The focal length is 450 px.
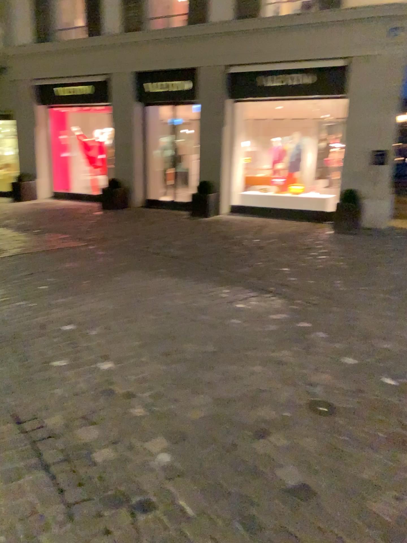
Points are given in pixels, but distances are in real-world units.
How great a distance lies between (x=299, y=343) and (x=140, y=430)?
1.46 metres

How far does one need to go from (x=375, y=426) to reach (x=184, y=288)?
2.53m

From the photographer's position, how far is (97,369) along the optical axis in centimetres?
277

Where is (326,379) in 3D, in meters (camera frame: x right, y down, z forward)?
(0.74, 0.68, 2.68)

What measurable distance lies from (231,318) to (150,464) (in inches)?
73.1

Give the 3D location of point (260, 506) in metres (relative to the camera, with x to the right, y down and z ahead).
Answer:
(0.22, 0.91, 1.70)

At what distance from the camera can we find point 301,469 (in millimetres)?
1905

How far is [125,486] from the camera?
5.95 feet

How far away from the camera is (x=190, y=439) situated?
6.84 feet

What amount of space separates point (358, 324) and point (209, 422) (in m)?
1.86

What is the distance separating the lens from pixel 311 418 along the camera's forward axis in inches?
89.6

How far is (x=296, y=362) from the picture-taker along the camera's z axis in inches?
114

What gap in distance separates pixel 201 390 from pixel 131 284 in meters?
2.21

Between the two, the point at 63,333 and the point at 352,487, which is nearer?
the point at 352,487

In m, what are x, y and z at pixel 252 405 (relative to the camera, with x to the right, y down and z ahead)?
(0.26, 0.74, 2.38)

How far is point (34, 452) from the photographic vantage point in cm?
201

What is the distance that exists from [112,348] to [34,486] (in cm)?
131

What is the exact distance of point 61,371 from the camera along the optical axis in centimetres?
275

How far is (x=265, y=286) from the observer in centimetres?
461
